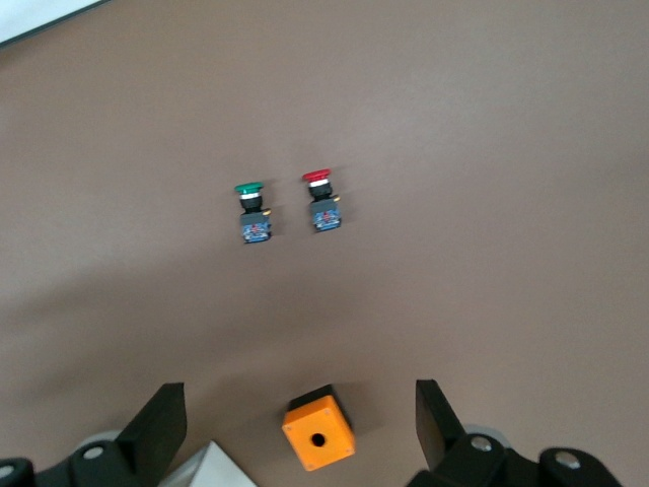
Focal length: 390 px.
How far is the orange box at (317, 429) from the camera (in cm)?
53.3
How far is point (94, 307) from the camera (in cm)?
58.9
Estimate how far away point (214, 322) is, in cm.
58.1
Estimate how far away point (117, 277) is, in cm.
57.8
